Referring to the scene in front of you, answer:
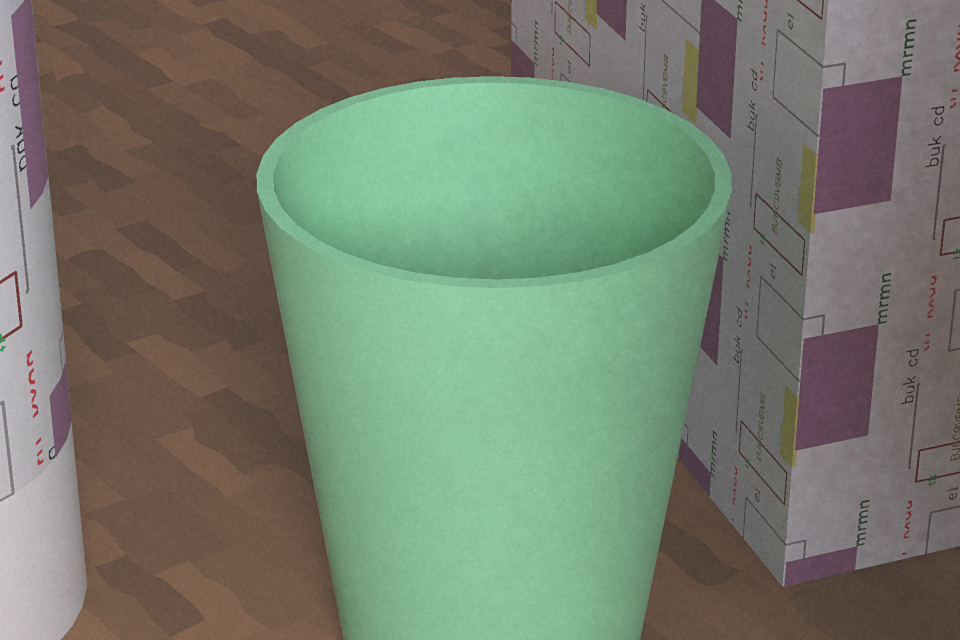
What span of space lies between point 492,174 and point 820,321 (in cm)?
7.0

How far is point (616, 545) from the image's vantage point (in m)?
0.445

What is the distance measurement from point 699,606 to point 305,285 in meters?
0.122

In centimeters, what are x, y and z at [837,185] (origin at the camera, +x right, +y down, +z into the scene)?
(6.7, -2.5, 45.3)

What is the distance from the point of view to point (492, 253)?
0.484 m

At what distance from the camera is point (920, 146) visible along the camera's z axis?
1.494 feet

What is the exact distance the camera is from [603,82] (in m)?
0.541

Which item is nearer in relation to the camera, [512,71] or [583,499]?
[583,499]

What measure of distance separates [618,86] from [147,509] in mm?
138

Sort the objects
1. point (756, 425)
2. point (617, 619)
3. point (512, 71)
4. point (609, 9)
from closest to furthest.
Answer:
1. point (617, 619)
2. point (756, 425)
3. point (609, 9)
4. point (512, 71)

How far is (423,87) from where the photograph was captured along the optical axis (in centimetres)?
46.9

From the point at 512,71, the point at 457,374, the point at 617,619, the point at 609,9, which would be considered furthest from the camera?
the point at 512,71

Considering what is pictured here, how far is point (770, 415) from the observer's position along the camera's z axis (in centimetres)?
48.7

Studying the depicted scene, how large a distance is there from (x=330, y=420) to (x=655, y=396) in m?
0.058

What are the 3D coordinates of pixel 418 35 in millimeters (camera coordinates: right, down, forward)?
(-19, -88, 747)

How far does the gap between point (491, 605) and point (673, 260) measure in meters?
0.076

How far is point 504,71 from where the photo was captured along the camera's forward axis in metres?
0.723

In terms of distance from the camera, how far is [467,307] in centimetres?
40.2

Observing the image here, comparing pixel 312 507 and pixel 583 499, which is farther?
pixel 312 507

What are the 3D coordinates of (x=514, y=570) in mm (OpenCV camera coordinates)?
(6, 45, 438)

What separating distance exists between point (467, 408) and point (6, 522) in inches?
3.88

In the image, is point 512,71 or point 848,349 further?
point 512,71

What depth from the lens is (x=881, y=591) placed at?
0.496 metres
